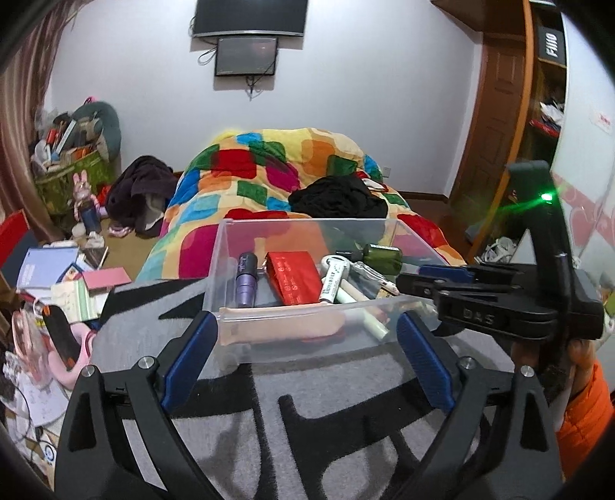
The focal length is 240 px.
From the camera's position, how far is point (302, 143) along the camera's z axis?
844 millimetres

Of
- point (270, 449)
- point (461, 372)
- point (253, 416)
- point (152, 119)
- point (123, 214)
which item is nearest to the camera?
point (461, 372)

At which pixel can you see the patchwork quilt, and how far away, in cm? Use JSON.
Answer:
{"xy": [269, 165], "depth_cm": 79.1}

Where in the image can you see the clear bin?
(231, 247)

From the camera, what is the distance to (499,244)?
1.223 metres

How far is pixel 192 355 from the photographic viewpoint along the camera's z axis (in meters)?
0.081

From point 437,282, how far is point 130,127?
1927 millimetres

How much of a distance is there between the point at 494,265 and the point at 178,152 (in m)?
1.834

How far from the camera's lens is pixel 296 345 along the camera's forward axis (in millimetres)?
189

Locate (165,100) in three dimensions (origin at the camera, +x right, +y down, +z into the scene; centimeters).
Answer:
(-98.0, -101.2, 116.9)

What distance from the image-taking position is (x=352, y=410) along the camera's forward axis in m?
0.166

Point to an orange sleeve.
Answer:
[585,411]

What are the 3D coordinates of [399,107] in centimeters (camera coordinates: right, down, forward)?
(75.9, -116.3, 160.5)

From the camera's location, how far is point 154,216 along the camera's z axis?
75.7 cm

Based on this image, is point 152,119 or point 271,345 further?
point 152,119

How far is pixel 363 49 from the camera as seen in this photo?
4.081 ft

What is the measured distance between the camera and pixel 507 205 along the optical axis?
1098mm

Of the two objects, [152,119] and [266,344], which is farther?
[152,119]

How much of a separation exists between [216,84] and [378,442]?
179.0 cm

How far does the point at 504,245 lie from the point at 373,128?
4.420ft
